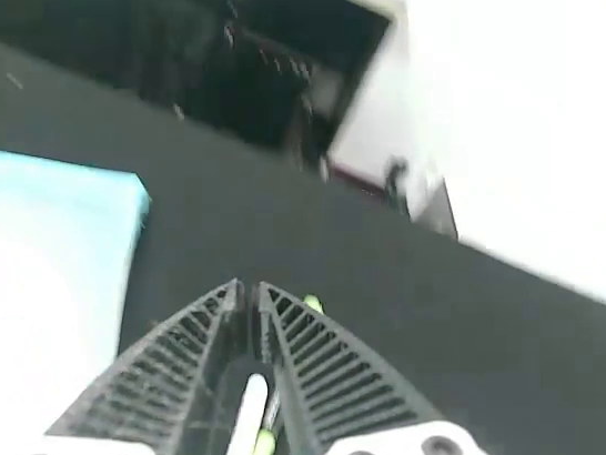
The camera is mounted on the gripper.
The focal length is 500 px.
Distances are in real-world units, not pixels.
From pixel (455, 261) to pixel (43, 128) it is 38 cm.
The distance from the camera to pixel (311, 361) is 10 cm.
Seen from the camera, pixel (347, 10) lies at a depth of 122 cm.
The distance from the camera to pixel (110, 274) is 33 cm.
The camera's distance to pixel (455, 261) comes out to 47 cm.
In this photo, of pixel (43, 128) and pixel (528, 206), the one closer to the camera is pixel (43, 128).
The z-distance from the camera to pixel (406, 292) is 42 cm.
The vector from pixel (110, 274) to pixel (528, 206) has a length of 113 cm.
